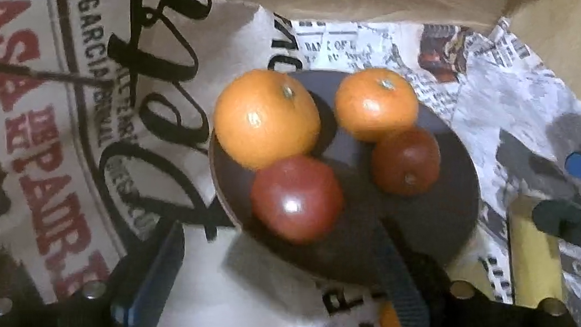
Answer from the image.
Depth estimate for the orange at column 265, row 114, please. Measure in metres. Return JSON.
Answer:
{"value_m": 0.189}
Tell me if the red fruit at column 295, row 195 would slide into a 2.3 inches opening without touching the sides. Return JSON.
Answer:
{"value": true}
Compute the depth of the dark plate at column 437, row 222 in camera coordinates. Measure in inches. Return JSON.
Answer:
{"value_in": 8.1}
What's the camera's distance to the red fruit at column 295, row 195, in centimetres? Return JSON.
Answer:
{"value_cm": 16.6}
